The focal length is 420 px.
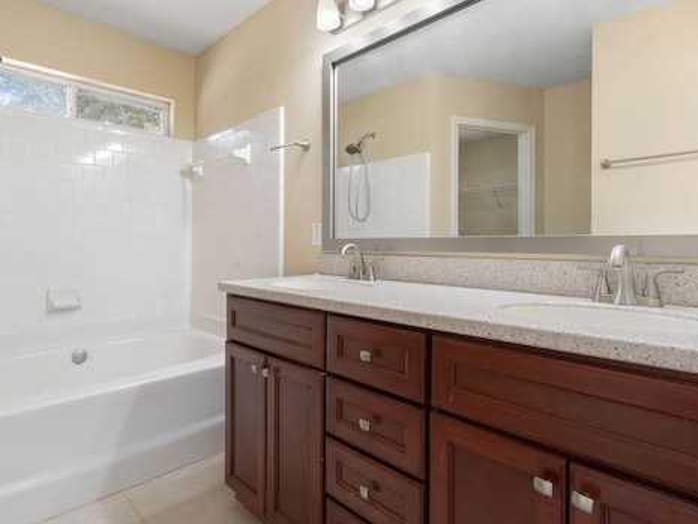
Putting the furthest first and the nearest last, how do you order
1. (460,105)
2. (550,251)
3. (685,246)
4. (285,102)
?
(285,102) > (460,105) > (550,251) > (685,246)

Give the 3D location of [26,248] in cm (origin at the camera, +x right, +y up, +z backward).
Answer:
(-189, 8, -231)

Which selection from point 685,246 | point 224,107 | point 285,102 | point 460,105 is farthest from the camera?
point 224,107

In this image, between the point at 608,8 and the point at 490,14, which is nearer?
the point at 608,8

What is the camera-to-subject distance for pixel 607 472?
756 millimetres

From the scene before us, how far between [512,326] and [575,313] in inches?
17.6

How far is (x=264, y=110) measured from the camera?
2419mm

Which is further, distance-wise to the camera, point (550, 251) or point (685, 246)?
point (550, 251)

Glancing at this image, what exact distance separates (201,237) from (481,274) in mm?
2105

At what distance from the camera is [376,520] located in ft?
3.71

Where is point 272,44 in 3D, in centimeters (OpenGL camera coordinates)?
(-45, 127, -235)

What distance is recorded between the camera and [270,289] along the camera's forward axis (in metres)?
1.44

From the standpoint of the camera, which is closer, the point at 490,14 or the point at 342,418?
the point at 342,418

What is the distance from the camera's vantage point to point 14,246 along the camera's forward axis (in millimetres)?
2268

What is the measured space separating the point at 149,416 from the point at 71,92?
2.08 metres

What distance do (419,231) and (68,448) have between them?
1705 mm

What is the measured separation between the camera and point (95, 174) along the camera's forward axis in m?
2.56

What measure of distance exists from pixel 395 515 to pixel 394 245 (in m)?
1.02

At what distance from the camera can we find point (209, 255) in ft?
9.38

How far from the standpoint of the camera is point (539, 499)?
2.74ft

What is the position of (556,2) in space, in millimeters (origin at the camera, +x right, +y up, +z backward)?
(665, 843, -1360)

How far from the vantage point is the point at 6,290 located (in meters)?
2.25

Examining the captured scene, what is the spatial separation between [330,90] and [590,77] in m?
1.14
